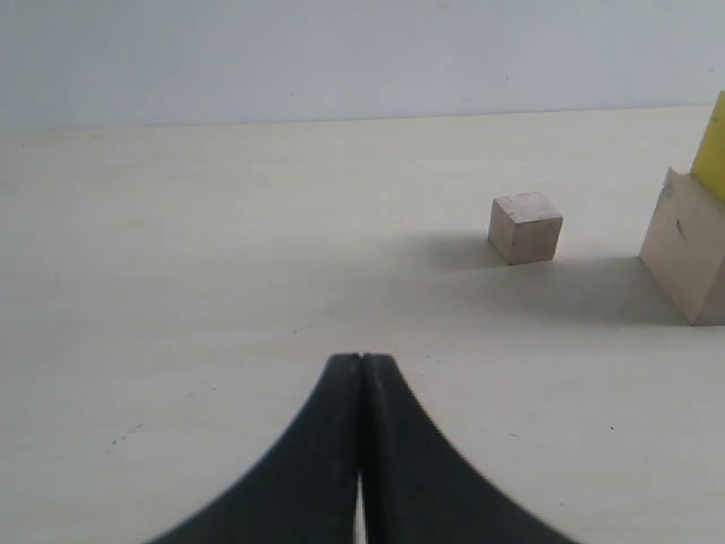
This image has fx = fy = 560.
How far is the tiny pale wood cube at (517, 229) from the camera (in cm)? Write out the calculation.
Physical size ≈ 5.7 cm
Opposite edges: (489, 233), (562, 223)
Size in pixels = sqrt((562 - 489)^2 + (233 - 223)^2) = 74 px
Distance from the camera = focal length * physical size / size in pixels = 560 * 5.7 / 74 = 43.1 cm
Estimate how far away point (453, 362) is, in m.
0.35
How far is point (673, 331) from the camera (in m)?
0.38
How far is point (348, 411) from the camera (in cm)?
9.1
